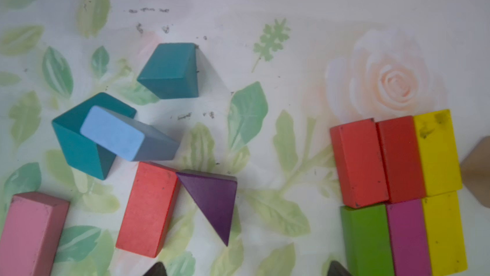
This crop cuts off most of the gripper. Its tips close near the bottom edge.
The forward offset of the flat rectangle from the gripper's fingertips along the tool axis is 6cm.
Distance from the fingertips to the light blue brick at <113, 133>: 9cm.
Compared with the fingertips, the red brick at <148, 209> sits off to the side by 7cm left.
The fingertips would draw even with the pink brick at <26, 241> after a forward move of 3cm.
The purple triangle lies roughly 5cm from the fingertips.
The side-to-side move that centers the gripper on the pink brick at <26, 241> is 15cm left.
